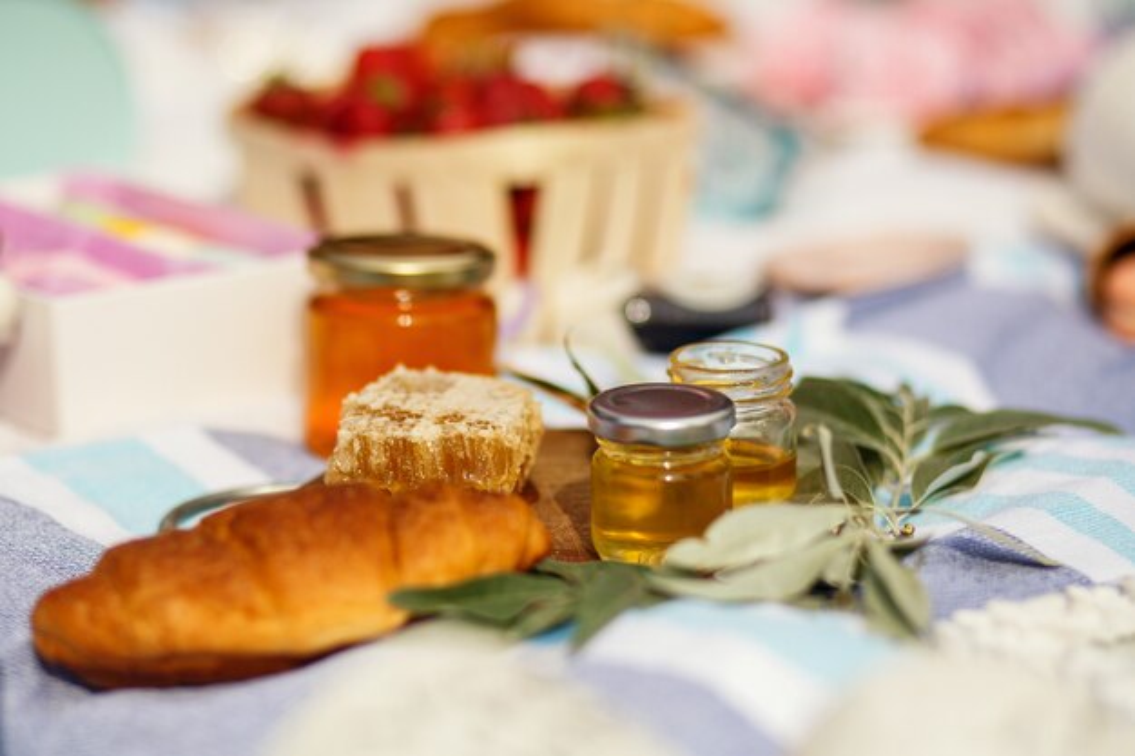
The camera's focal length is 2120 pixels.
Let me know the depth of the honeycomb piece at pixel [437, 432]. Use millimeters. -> around 662mm
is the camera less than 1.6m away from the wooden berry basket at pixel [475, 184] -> yes
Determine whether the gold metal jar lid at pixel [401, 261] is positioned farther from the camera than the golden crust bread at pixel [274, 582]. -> yes
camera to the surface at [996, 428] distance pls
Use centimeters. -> around 73.9cm
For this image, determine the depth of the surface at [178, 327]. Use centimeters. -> around 82.1cm
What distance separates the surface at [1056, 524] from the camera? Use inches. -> around 26.9in
